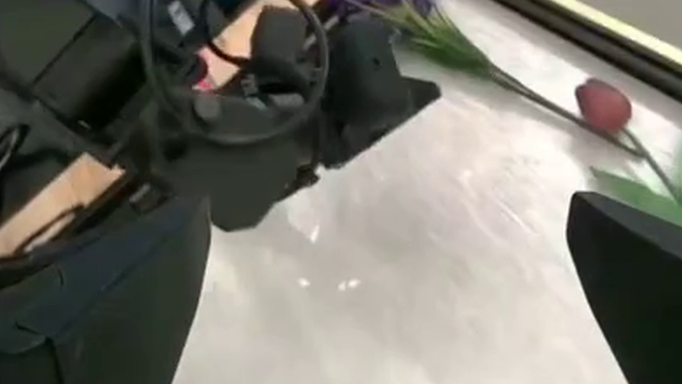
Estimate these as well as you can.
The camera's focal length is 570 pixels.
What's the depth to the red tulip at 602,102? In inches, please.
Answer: 17.2
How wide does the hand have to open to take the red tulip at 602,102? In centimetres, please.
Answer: 4.5
